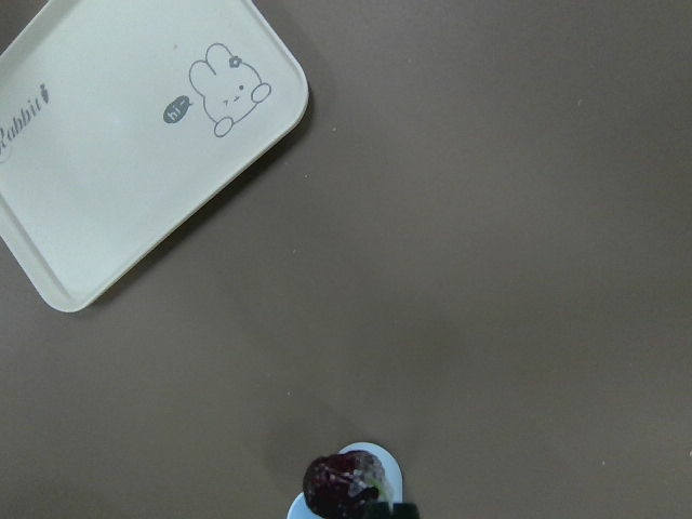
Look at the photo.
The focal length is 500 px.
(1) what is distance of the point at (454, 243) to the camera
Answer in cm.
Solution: Roughly 36.8 cm.
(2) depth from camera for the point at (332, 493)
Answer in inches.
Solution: Estimated at 6.3 in.
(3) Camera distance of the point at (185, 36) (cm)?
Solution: 40.4 cm.
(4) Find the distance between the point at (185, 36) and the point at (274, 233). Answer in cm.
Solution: Approximately 17.5 cm.
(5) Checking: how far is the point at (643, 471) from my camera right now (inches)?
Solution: Somewhere near 13.8 in.
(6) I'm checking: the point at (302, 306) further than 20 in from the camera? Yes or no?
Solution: No
